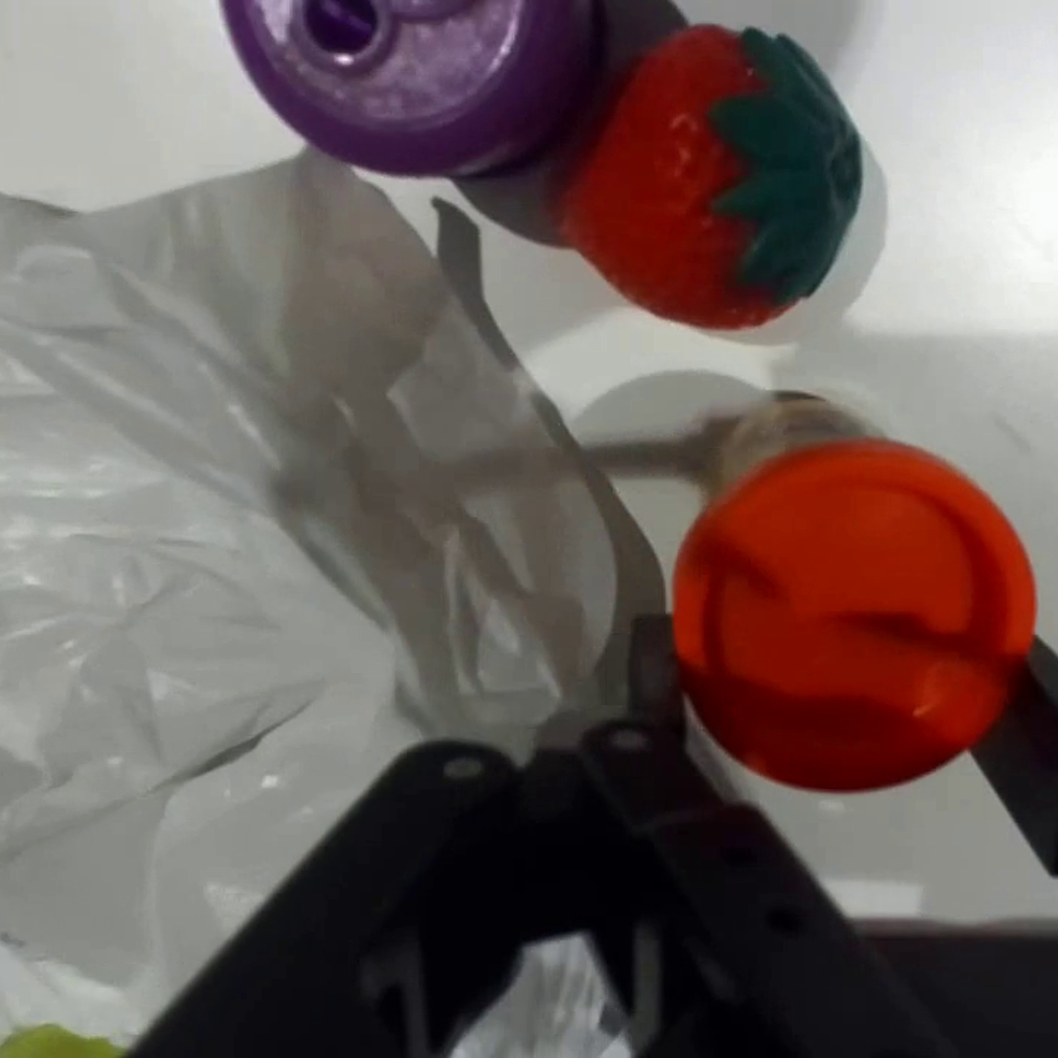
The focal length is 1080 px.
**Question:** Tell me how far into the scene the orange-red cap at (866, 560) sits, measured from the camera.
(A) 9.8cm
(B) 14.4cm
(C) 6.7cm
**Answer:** (B) 14.4cm

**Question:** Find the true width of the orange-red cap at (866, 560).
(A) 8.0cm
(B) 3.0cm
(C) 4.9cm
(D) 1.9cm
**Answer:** (C) 4.9cm

